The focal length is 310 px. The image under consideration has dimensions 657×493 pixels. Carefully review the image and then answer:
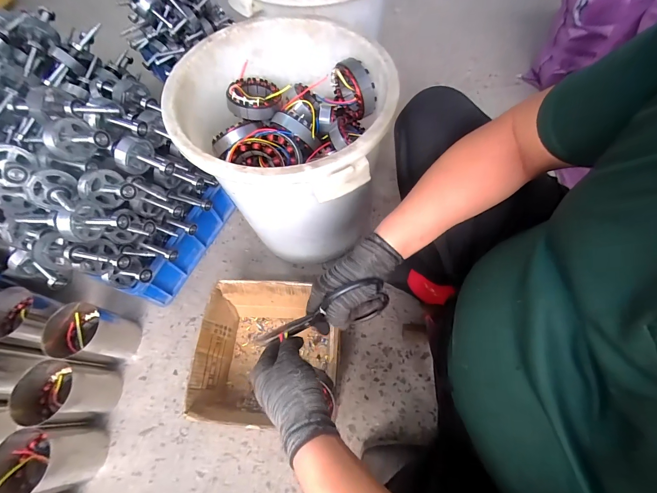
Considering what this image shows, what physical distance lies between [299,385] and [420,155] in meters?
0.406

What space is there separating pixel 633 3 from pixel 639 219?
93.9 centimetres

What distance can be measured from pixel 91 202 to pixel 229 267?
1.229 feet

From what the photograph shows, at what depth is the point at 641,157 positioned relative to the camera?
208 millimetres

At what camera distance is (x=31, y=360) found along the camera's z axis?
80.3 centimetres

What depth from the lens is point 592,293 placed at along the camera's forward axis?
23.9 cm

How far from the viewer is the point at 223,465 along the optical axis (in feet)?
2.355

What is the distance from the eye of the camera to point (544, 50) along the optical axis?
1.078m

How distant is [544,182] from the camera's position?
1.488 ft

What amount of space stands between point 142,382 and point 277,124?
0.700 metres

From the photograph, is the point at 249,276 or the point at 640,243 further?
the point at 249,276

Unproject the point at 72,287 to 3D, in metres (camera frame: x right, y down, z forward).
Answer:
(-0.736, 0.114, 0.947)

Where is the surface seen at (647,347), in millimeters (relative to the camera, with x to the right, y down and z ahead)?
(200, 63, 191)

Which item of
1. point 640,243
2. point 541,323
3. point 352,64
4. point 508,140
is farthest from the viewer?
point 352,64

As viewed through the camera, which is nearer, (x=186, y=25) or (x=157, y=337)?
(x=157, y=337)

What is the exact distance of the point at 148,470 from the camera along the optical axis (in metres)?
0.727

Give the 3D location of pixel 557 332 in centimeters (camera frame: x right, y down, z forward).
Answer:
(20.1, 7.4, 27.0)

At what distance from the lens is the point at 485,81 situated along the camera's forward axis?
1216 mm

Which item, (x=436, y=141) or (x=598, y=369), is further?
(x=436, y=141)

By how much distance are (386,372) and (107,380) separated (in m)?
0.661

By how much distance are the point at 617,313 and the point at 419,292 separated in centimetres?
58.4

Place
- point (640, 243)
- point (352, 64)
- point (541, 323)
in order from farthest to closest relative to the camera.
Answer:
1. point (352, 64)
2. point (541, 323)
3. point (640, 243)

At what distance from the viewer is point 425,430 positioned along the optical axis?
0.716 metres
